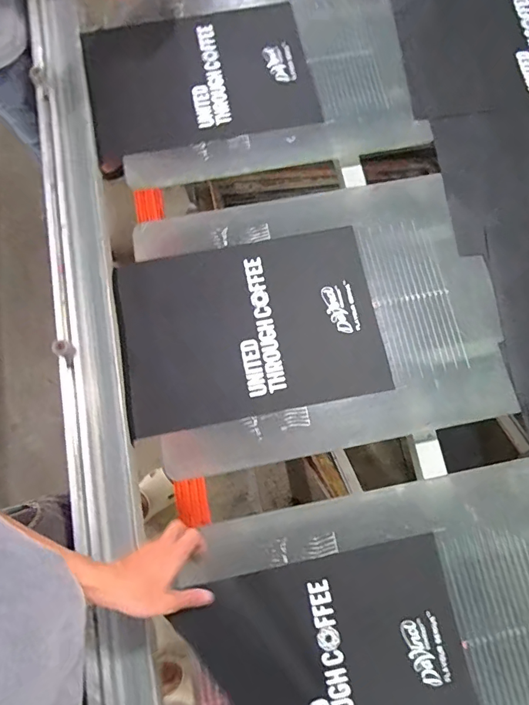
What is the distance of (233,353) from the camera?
28.73 inches

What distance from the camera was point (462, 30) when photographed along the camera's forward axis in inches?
36.53

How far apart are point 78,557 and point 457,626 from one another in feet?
1.711

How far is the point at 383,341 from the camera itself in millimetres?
724

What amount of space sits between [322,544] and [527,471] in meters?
0.337

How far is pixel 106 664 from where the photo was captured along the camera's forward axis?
1.979ft

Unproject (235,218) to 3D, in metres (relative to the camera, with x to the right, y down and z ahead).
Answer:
(-0.050, -0.234, 0.780)

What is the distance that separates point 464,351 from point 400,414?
0.155m

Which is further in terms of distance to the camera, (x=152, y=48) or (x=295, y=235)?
(x=152, y=48)

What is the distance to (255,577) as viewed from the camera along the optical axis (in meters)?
0.637

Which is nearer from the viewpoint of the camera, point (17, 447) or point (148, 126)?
point (148, 126)

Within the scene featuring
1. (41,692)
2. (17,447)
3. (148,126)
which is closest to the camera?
(41,692)

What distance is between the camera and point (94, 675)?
59.8 centimetres

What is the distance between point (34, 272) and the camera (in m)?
1.686

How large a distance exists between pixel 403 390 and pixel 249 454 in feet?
0.870

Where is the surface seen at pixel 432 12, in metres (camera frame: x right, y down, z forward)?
(0.362, -0.730, 0.951)

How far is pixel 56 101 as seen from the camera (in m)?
0.849

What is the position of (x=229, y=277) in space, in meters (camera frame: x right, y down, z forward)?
(-0.058, -0.129, 0.763)

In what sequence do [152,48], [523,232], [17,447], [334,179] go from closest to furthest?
[523,232] → [334,179] → [152,48] → [17,447]

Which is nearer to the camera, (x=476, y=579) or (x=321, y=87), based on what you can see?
(x=476, y=579)

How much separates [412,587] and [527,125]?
85.8cm

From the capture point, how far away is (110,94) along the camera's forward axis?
0.969 m

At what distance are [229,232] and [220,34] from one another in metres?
0.461
